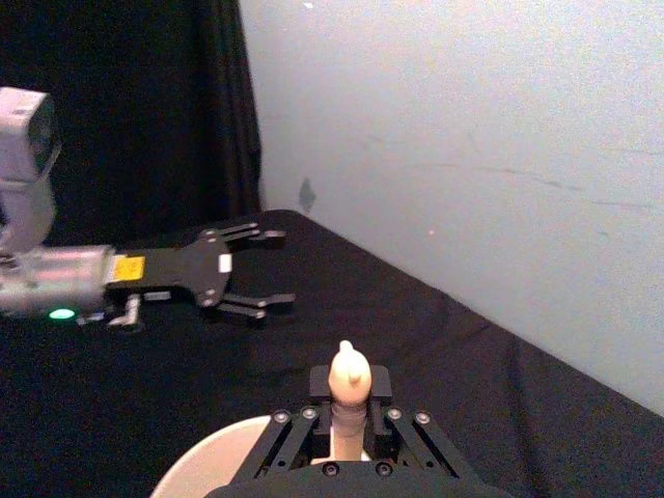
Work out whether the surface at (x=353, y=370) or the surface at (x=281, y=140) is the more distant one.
The surface at (x=281, y=140).
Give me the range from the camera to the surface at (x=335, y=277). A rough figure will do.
595 mm.
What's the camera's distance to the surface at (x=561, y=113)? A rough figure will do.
362 mm.
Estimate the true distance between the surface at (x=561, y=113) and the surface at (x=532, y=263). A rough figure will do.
150 mm.
